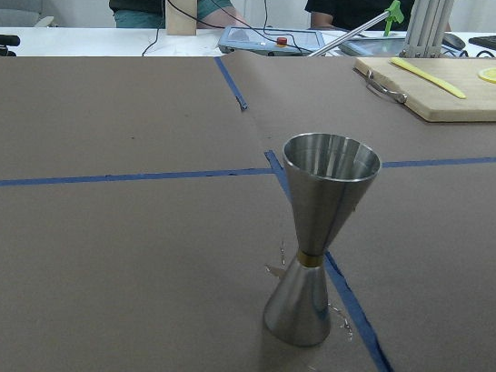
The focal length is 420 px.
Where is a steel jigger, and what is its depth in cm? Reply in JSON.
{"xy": [331, 169], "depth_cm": 22.5}
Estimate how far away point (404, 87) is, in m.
0.61
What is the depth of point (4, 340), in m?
0.24
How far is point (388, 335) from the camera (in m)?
0.26
